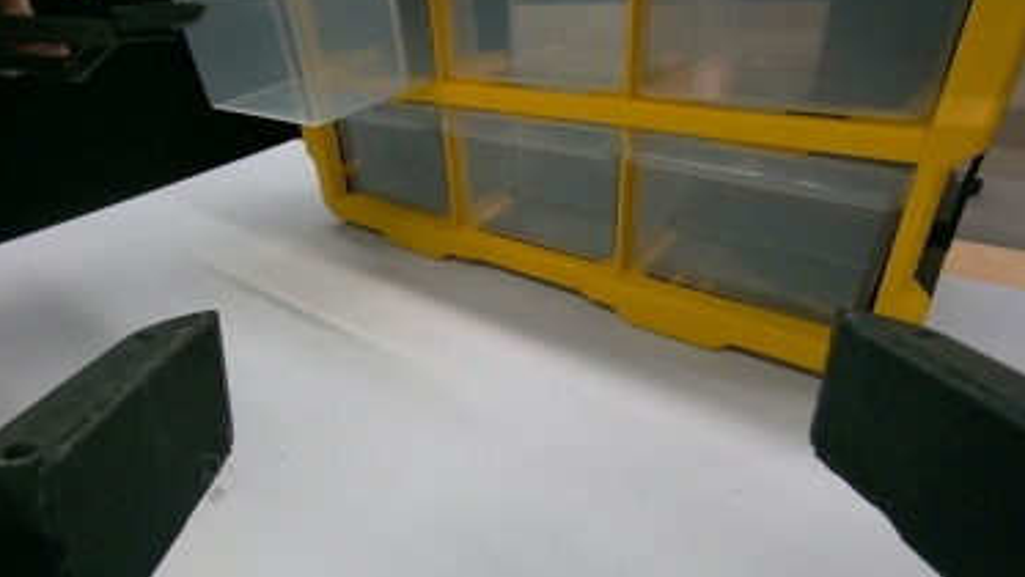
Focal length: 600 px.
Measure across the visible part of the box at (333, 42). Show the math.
Real size ≈ 13.2 cm
Edge pixels: (190, 42), (430, 42)
Apparent size = 430 - 190 = 240 px
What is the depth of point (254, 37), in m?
0.30
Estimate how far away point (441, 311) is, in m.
0.36
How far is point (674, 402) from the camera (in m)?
0.28
